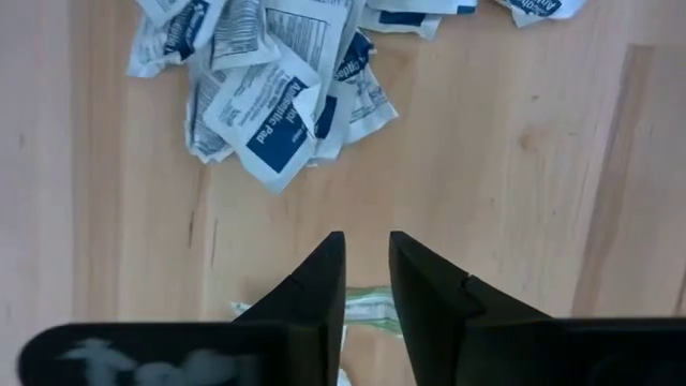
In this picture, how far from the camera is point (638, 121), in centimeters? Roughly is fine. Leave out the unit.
15

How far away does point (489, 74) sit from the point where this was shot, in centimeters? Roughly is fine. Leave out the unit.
15

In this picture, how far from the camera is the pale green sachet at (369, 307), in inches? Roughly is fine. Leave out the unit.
7

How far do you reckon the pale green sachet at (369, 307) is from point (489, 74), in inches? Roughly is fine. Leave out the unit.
5

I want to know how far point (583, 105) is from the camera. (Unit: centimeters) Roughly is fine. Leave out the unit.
15

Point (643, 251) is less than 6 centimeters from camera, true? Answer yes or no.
No

